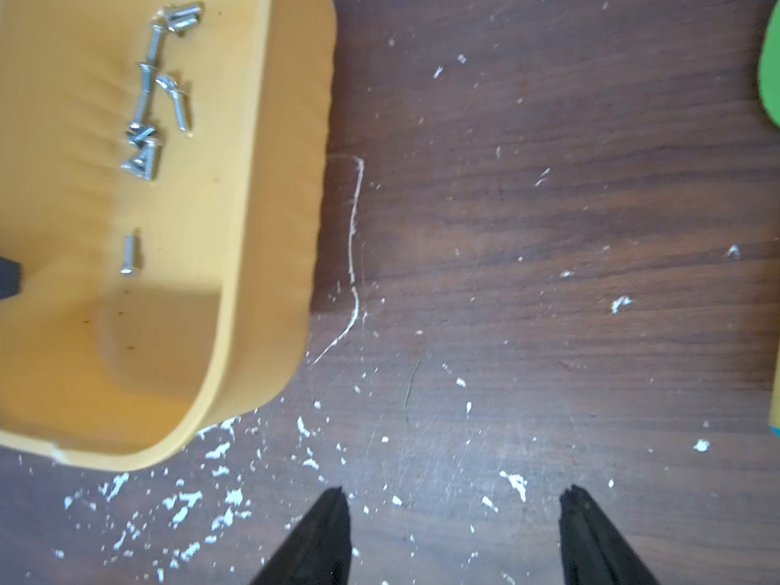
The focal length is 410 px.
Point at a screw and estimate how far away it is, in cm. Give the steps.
Pixel: (168, 84)
Edges: (164, 75), (190, 128)
Span in the image = sqrt((190 - 164)**2 + (128 - 75)**2) = 59 px
Actual span ~ 3.5 cm
Depth = focal length * actual span / span in the image = 410 * 3.5 / 59 = 24.3 cm
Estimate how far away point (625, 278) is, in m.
0.199
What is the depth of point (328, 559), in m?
0.083
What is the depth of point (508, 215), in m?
0.213
